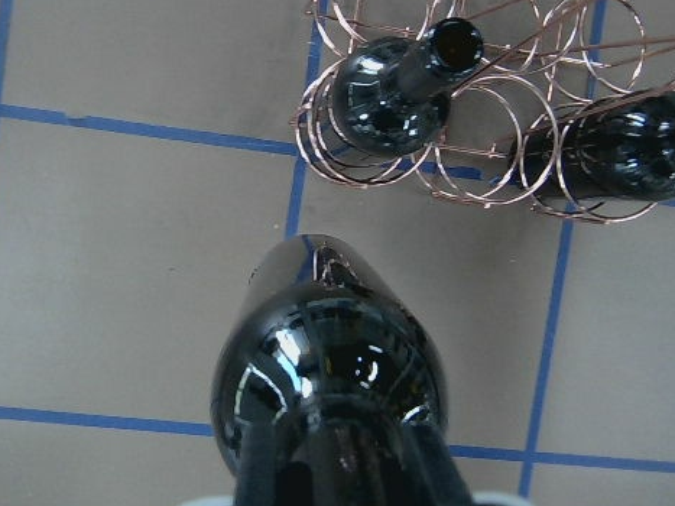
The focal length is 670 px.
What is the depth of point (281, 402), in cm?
16.7
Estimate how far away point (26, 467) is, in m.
0.538
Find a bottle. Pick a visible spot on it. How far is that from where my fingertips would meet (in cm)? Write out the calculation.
Where the fingertips would meet: pixel (341, 465), depth: about 16.0 cm
Bottle: pixel (392, 87), depth: about 36.1 cm
Ahead = object depth - fingertip depth = 36.1 - 16.0 = 20.1 cm
Right of the fingertips: about 4.1 cm
Down from the fingertips: about -12.8 cm
Total distance = sqrt(ahead^2 + right^2 + down^2) = sqrt(20.1^2 + 4.1^2 + (-12.8)^2) = 24.2 cm
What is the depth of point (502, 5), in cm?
55.1
